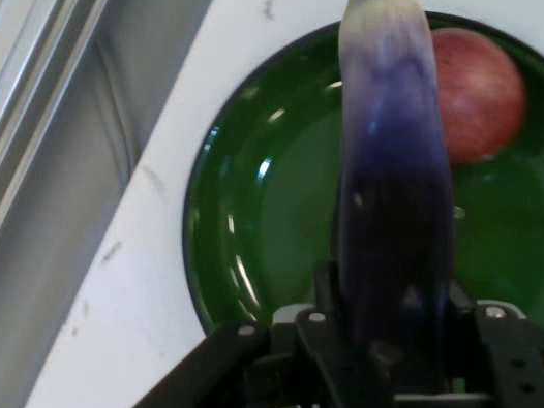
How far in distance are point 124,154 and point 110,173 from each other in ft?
0.064

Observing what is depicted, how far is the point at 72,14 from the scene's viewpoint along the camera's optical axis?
41.9cm

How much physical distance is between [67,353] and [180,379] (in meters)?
0.317

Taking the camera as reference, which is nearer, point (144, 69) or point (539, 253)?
point (539, 253)

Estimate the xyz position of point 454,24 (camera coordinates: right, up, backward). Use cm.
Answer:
(9.7, 9.6, -33.3)

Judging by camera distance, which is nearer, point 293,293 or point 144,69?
point 293,293

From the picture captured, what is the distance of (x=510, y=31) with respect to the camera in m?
0.347

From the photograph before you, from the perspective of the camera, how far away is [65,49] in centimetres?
42.7

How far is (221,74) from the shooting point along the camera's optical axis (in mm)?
405

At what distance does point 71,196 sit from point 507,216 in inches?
12.65

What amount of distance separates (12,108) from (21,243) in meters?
0.102

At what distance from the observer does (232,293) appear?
0.368 meters

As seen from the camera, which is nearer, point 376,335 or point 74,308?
point 376,335

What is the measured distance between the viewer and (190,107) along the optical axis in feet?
1.339

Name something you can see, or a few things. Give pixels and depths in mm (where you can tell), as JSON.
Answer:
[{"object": "green plate", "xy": [258, 209], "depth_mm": 375}, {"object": "reddish apple", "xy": [479, 95], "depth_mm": 290}, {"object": "long purple eggplant", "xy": [391, 178]}]

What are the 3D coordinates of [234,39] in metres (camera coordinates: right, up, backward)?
(-0.025, 0.108, -0.406)

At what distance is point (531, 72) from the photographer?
0.314m

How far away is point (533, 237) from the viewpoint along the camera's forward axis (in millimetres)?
326
